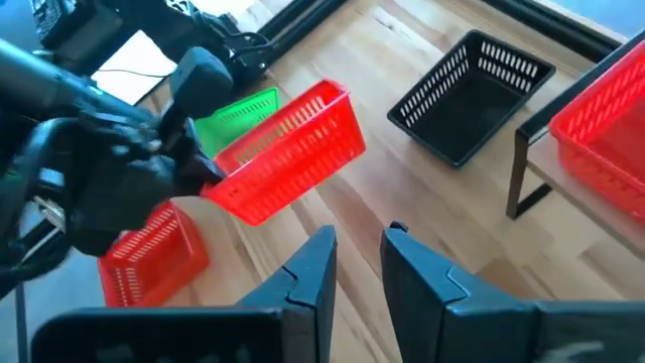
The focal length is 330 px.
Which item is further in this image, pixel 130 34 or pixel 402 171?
pixel 130 34

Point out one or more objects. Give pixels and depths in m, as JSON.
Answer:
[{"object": "shelf", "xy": [521, 171], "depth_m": 0.260}]

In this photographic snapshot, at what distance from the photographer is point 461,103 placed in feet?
1.421

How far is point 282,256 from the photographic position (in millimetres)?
449

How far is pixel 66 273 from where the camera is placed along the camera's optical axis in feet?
6.037

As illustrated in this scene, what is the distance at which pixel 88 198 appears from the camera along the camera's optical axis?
0.209 m

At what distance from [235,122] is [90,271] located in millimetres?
1794

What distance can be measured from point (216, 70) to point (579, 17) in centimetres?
45.6

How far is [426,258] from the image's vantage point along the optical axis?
79 millimetres

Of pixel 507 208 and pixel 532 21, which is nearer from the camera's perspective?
pixel 507 208

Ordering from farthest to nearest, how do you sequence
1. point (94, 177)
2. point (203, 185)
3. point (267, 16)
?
point (267, 16)
point (203, 185)
point (94, 177)

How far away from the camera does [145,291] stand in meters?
0.507

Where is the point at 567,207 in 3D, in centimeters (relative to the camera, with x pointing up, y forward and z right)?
(-2.6, 34.8, 25.9)

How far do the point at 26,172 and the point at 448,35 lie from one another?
1.658ft

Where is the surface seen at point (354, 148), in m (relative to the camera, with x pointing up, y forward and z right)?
(0.032, 0.303, 0.025)

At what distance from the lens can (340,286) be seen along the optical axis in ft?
1.329

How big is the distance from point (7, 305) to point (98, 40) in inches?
82.02

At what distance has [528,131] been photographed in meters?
0.215
